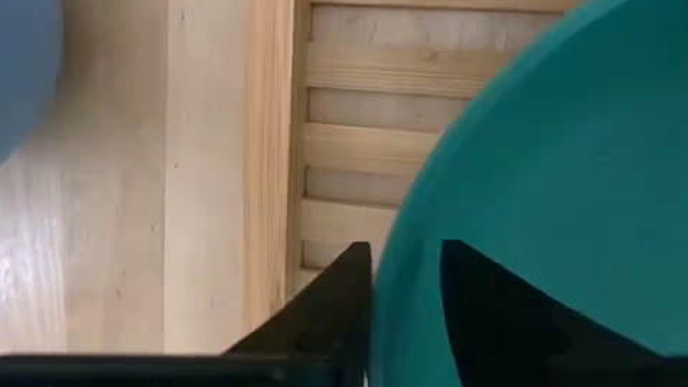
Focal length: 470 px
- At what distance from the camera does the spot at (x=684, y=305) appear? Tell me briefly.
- The spot at (x=684, y=305) appears at a camera distance of 12.7 cm.
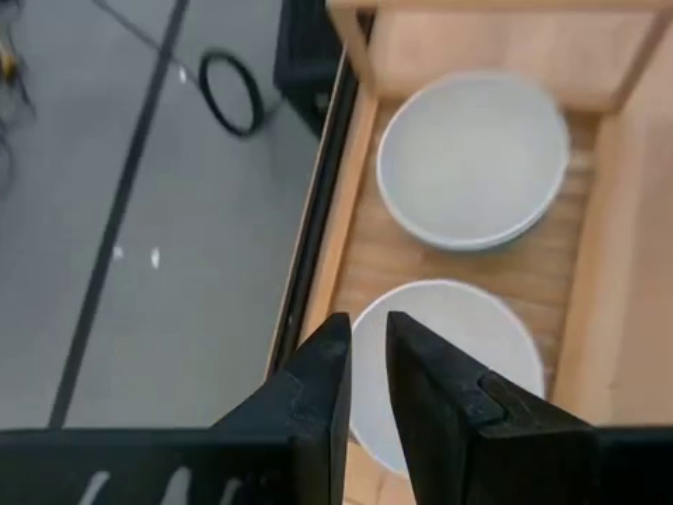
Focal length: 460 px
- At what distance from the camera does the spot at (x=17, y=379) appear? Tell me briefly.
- The spot at (x=17, y=379) appears at a camera distance of 163.3 cm.
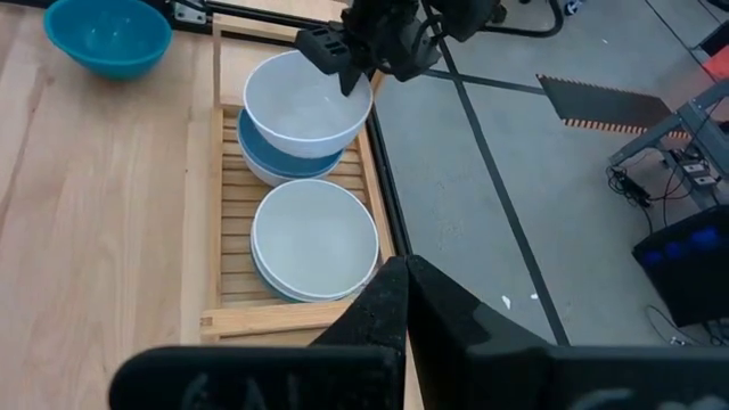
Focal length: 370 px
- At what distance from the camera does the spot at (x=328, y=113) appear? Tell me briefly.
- The spot at (x=328, y=113) appears at a camera distance of 51.0 cm.
